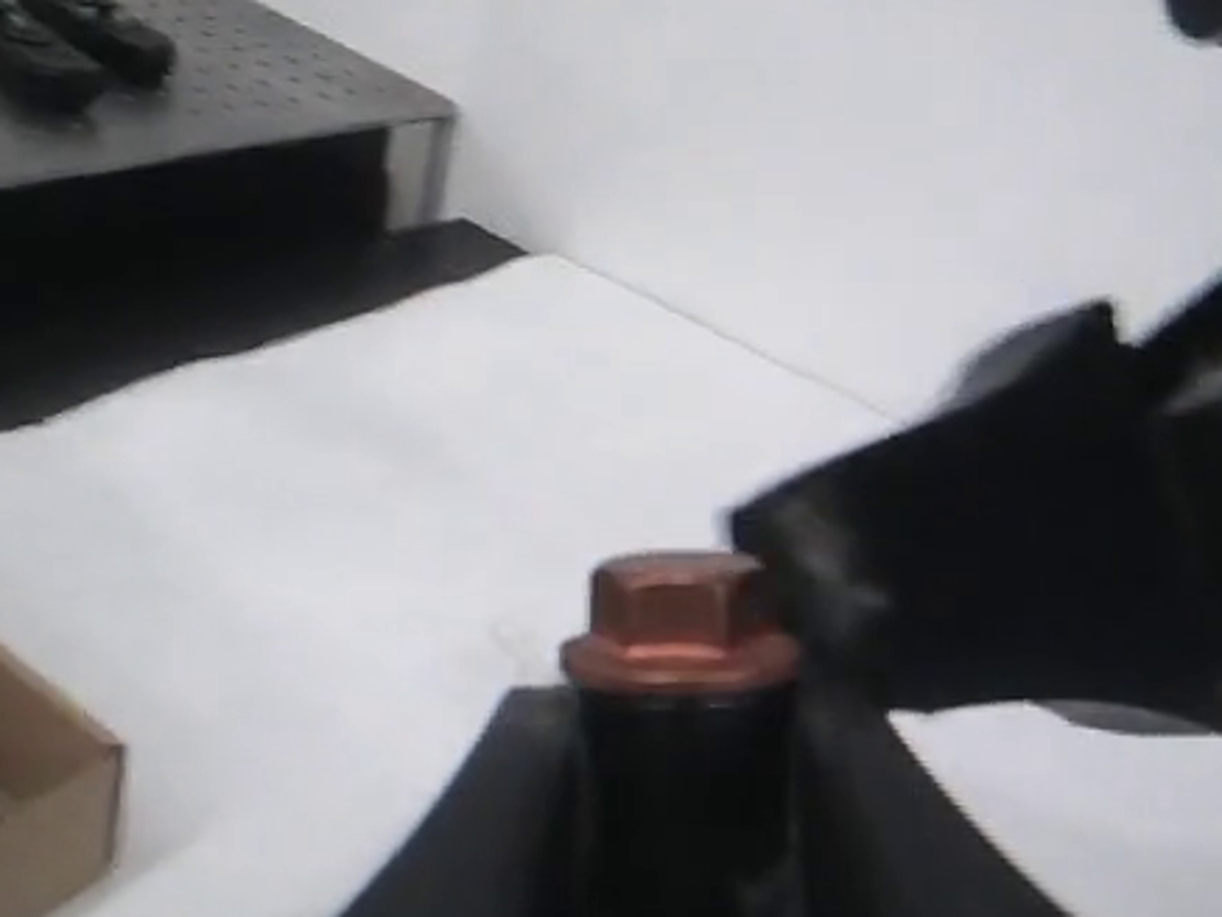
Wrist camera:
The camera sees the bolt @ 680,622 at a depth of eleven centimetres.
